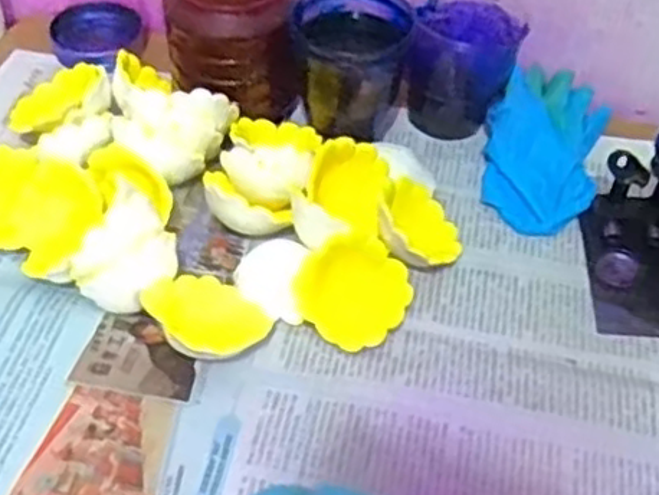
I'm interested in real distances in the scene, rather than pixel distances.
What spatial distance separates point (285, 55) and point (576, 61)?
0.205 m

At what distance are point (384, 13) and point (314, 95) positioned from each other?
0.066m

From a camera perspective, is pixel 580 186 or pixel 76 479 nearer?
pixel 76 479

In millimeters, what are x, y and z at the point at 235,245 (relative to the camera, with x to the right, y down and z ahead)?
(-55, -1, 512)

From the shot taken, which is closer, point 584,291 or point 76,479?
point 76,479

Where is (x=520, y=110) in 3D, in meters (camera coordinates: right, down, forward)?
(0.118, -0.085, 0.549)

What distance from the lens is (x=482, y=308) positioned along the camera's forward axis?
48.2 centimetres

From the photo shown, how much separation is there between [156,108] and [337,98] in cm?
10.9

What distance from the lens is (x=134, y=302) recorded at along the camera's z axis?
1.440ft

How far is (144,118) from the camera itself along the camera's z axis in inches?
19.81

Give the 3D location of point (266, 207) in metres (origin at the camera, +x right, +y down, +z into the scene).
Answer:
(-0.035, -0.022, 0.489)

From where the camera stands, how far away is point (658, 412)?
0.434m

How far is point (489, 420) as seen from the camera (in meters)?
0.425

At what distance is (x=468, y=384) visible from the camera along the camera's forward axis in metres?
0.439

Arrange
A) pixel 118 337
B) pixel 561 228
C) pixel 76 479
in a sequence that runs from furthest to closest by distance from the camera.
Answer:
pixel 561 228
pixel 118 337
pixel 76 479

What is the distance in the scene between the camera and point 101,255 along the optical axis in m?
0.435

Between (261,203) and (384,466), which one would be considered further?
(261,203)

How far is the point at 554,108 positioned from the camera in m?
0.564

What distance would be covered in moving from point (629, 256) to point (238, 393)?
23.5cm

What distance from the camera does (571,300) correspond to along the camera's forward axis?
1.601 feet

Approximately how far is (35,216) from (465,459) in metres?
0.268

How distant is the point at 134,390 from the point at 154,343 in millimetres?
31

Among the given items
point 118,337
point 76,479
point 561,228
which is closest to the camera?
point 76,479
